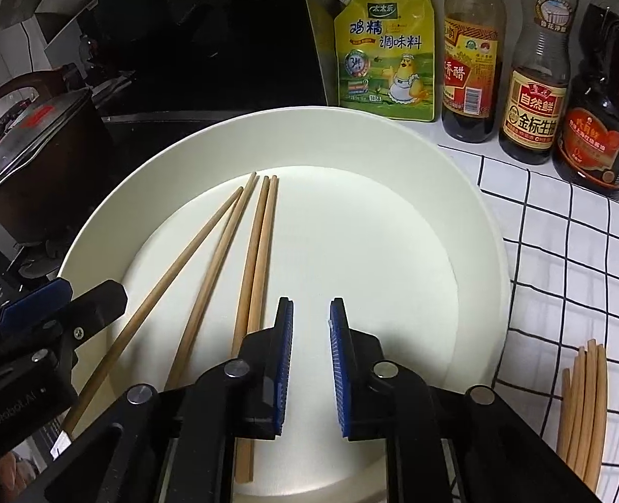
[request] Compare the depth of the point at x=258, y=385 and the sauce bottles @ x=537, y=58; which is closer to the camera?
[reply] The point at x=258, y=385.
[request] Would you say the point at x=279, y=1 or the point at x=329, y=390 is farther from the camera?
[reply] The point at x=279, y=1.
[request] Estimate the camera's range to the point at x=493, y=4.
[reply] Approx. 7.1 in.
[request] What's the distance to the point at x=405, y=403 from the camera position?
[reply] Approx. 2.6 in.
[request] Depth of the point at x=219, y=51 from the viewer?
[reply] Approx. 13.9 in.
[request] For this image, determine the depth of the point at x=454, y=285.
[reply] Approx. 7.3 in.
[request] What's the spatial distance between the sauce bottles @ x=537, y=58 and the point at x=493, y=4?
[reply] Approx. 2.6 in.
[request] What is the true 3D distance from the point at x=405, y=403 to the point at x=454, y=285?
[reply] Approx. 5.5 in.
